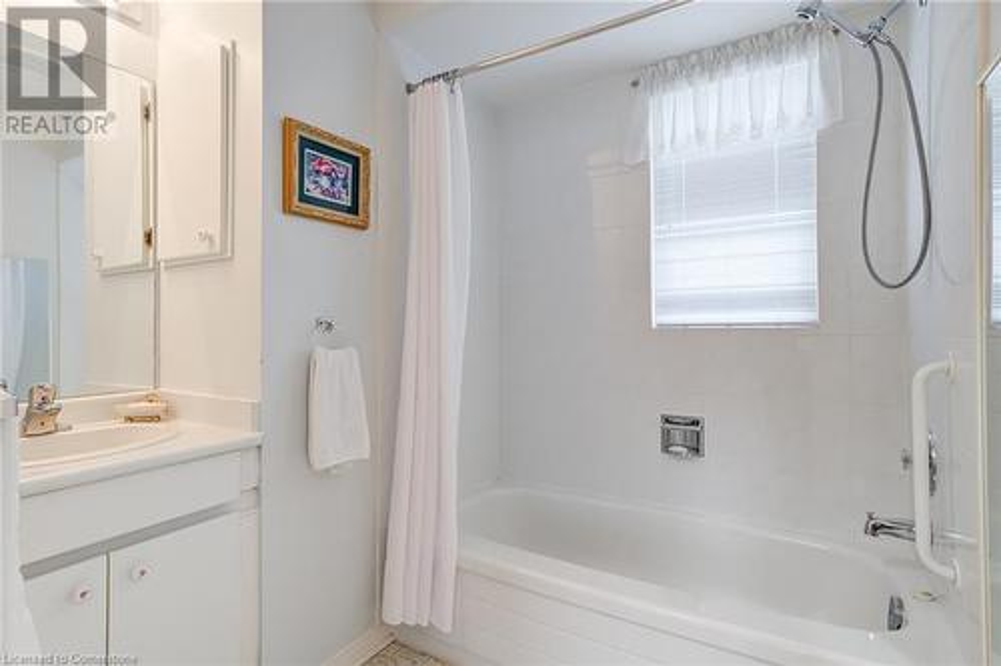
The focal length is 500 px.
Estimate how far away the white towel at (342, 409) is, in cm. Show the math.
Opposite edges: (336, 347), (339, 466)
Physical size ≈ 38.3 cm
Apparent size = √((339 - 336)² + (466 - 347)²) = 119 px
Depth = focal length · physical size / apparent size = 500 · 38.3 / 119 = 160.9 cm
